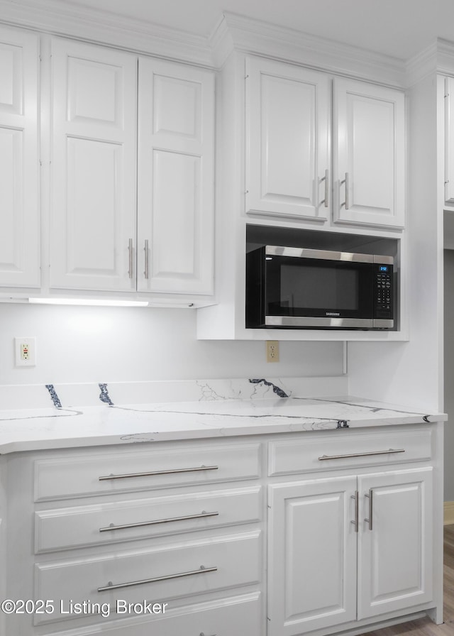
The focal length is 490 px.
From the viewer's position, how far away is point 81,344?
7.06 ft

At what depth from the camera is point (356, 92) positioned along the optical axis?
2.16 metres

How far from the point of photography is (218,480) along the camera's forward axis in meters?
1.71

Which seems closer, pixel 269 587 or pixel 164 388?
pixel 269 587

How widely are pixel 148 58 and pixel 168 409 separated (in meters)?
1.43

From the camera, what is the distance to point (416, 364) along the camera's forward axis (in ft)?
7.14

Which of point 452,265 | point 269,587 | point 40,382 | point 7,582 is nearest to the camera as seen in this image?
point 7,582

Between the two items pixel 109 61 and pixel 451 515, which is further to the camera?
pixel 451 515

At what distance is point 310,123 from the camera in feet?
6.84

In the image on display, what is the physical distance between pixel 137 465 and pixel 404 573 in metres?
1.19

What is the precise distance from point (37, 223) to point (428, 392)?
1.71 m

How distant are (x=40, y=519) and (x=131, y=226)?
1079 mm

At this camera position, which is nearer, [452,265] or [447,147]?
[447,147]

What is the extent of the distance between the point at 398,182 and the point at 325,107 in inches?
18.3

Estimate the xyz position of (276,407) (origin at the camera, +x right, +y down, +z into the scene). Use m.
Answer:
(0.21, 0.39, 2.14)

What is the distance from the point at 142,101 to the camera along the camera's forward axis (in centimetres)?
197

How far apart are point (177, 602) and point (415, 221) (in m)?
1.81

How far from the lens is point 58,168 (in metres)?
1.84

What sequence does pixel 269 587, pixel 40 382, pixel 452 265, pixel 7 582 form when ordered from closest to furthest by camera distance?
pixel 7 582 → pixel 269 587 → pixel 40 382 → pixel 452 265

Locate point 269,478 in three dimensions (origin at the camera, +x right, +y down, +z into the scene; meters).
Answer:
(0.15, 0.58, 1.78)

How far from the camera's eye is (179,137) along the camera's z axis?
2020mm

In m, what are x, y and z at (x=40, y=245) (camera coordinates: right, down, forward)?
(-0.69, -0.27, 1.82)

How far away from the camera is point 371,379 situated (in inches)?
95.8
